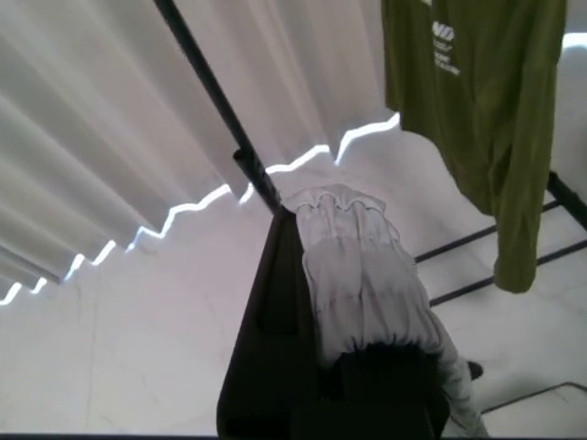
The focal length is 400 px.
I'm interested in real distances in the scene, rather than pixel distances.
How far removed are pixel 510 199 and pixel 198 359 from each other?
1.061 metres

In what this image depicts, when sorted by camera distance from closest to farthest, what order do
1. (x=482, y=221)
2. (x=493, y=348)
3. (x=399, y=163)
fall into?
(x=493, y=348), (x=482, y=221), (x=399, y=163)

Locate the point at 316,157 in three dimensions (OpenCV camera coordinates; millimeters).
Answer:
(88, -249, 1588)

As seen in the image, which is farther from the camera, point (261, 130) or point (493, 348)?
point (261, 130)

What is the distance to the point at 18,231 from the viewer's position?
145.3 centimetres

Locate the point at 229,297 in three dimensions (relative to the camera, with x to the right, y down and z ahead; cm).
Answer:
(-22.4, 27.1, 137.8)

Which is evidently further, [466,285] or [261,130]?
[261,130]

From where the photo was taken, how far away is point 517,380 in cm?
99.5

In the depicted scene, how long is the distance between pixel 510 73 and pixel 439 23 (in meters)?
0.142

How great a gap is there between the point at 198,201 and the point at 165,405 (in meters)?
0.775

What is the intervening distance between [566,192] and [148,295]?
4.671ft

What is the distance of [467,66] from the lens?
544 millimetres

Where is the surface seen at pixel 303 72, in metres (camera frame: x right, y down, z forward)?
(0.033, -0.480, 1.302)

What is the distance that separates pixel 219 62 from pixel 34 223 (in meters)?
0.927

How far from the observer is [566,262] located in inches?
43.38

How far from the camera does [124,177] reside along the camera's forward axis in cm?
143.4

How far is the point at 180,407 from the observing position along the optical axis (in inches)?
47.99

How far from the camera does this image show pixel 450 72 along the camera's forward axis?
23.60 inches

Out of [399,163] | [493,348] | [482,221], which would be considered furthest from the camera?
[399,163]

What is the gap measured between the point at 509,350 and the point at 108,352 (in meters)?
1.287

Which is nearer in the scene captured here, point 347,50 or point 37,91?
point 37,91

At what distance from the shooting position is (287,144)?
154.8 cm

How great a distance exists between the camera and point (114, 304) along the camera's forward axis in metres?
1.512
